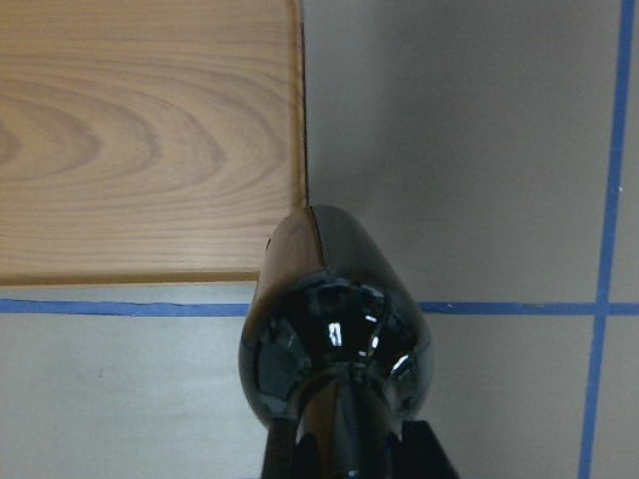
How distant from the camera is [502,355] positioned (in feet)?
1.448

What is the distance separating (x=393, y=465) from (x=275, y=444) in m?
0.031

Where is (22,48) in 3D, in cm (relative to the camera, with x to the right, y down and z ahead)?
(-20.9, -13.4, 39.1)

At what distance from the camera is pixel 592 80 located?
0.412m

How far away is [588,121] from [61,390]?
0.449m

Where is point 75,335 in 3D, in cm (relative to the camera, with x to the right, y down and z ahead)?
(-18.8, 7.4, 42.5)

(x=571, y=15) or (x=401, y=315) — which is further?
(x=571, y=15)

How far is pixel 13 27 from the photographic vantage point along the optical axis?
388 millimetres

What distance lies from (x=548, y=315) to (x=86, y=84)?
1.264 ft

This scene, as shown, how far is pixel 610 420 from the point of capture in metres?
0.454

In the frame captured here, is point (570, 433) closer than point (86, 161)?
No

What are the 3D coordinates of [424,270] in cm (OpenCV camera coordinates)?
(8.0, 2.4, 42.9)

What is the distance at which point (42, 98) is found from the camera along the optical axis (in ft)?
1.300

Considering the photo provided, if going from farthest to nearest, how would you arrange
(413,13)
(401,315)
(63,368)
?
(63,368), (413,13), (401,315)

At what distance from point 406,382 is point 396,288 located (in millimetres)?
34

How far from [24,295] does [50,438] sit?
0.118 m

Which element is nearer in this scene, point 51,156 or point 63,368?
point 51,156

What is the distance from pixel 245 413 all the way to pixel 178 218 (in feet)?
0.533

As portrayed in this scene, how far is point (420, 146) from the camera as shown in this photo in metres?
0.415

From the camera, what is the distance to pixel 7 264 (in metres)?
0.413

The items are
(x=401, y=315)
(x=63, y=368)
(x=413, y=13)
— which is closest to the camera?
(x=401, y=315)

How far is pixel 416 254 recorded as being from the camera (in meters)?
0.427

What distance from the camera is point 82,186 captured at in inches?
15.99
